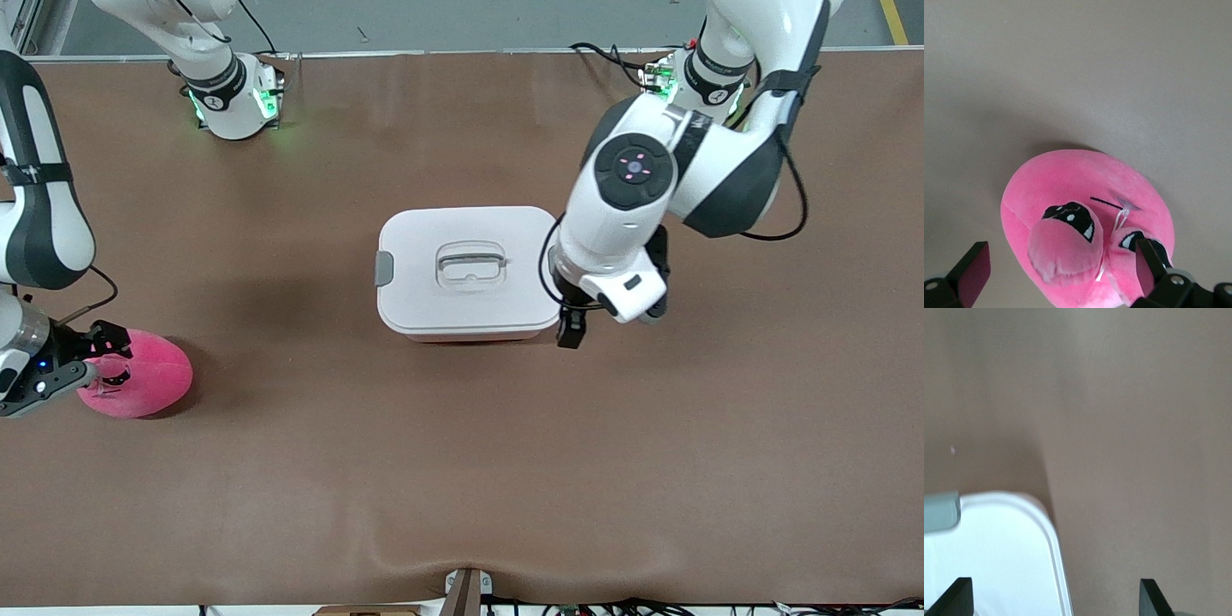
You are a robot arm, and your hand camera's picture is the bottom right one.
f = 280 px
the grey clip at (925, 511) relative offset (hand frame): 130 millimetres to the left; 30 millimetres up; 104 millimetres forward
